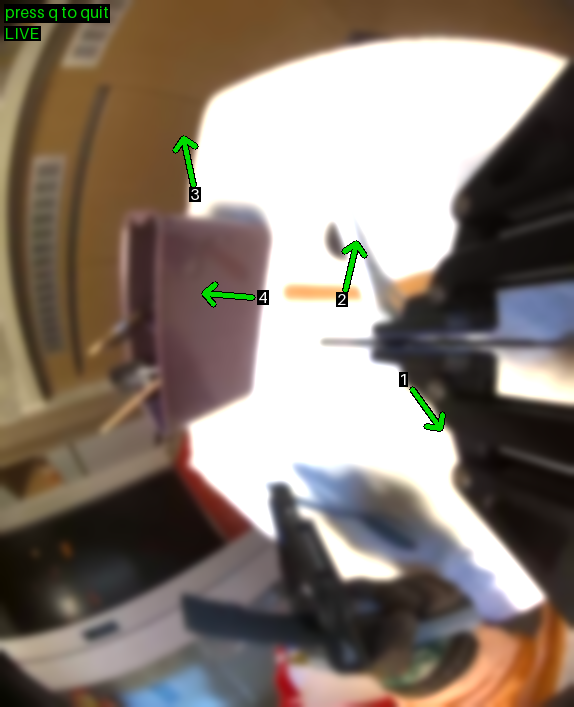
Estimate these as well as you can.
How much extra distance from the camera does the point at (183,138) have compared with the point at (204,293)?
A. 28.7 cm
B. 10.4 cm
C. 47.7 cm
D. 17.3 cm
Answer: A. 28.7 cm
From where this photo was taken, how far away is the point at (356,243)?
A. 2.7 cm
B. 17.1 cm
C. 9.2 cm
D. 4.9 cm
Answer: B. 17.1 cm
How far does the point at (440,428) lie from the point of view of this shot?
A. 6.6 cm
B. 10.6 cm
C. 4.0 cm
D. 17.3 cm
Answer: D. 17.3 cm
